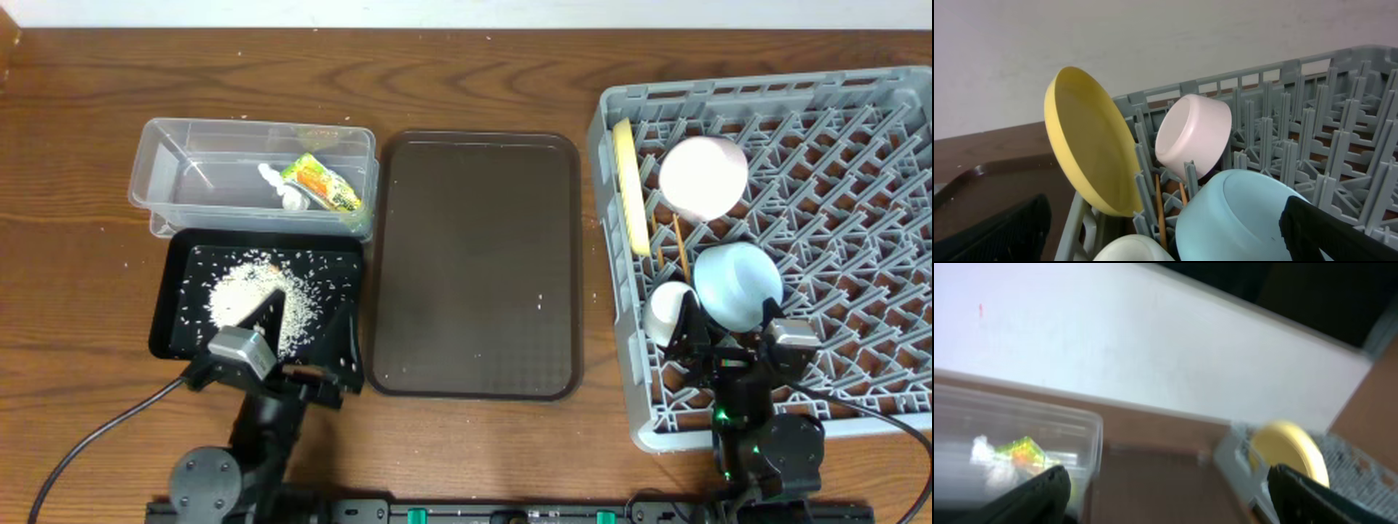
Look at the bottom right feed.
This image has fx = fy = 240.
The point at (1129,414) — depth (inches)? 26.6 in
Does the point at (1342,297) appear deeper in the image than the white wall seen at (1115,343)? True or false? true
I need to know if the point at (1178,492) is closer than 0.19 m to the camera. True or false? false
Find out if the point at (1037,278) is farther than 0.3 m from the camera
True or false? true
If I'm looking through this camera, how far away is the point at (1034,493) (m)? 0.075 m
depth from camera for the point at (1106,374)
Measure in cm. 64.4 cm
